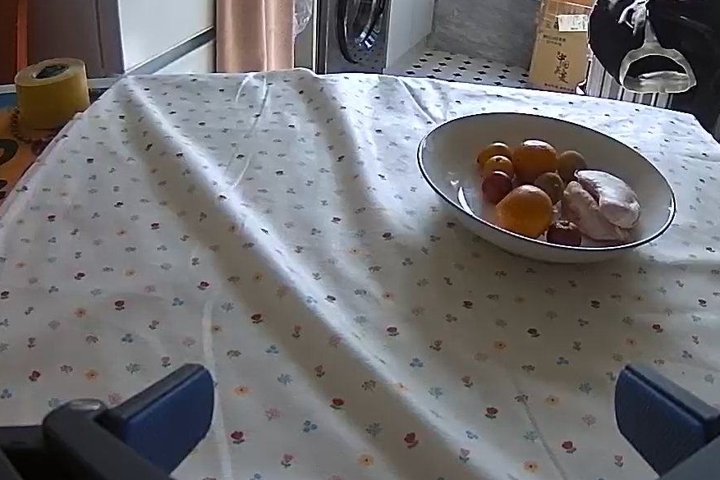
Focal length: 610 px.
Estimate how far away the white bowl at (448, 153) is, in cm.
47.7
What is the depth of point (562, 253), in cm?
39.8
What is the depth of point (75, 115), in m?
0.552
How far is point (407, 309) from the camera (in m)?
0.383
